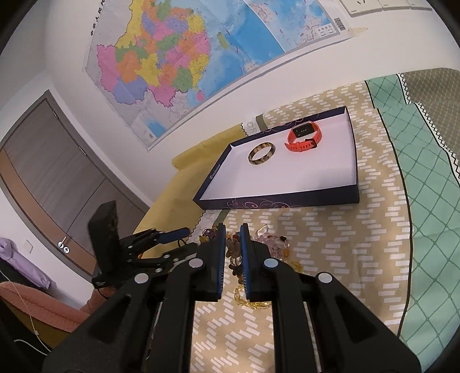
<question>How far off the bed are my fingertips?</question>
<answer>To bring its tips level with the bed, the hand must descend 8.8 centimetres.</answer>
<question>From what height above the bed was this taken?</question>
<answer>The lens's height over the bed is 17.5 centimetres.</answer>
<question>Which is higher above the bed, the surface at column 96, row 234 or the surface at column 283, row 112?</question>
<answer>The one that's higher is the surface at column 96, row 234.</answer>
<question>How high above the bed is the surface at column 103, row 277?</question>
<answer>Measured up from the bed, the surface at column 103, row 277 is at 11.4 centimetres.</answer>
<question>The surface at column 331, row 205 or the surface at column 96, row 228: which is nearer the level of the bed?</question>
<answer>The one that's lower is the surface at column 331, row 205.</answer>
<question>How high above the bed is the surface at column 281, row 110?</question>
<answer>Relative to the bed, the height of the surface at column 281, row 110 is 4.0 centimetres.</answer>
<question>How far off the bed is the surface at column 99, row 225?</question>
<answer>The surface at column 99, row 225 is 15.7 centimetres above the bed.</answer>
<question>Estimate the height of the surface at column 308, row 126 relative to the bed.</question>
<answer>Relative to the bed, the height of the surface at column 308, row 126 is 2.2 centimetres.</answer>
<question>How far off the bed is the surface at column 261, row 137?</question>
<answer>Measured up from the bed, the surface at column 261, row 137 is at 2.2 centimetres.</answer>
